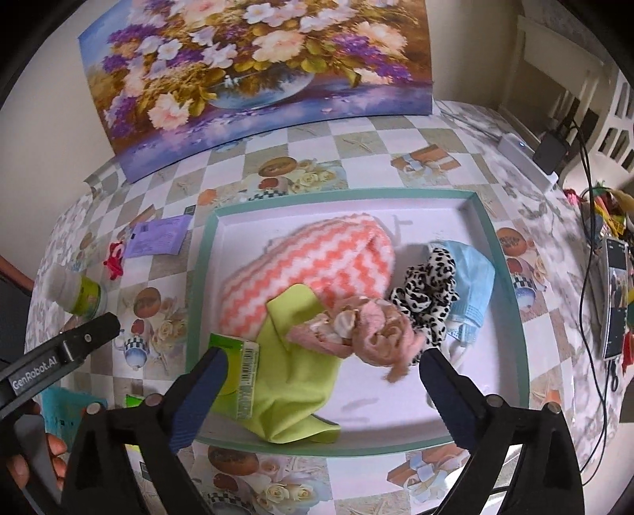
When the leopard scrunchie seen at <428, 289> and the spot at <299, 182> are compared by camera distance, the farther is the spot at <299, 182>.
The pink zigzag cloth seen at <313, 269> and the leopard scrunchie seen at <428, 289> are 3.7 inches apart.
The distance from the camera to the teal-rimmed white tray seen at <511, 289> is 6.9 inches.
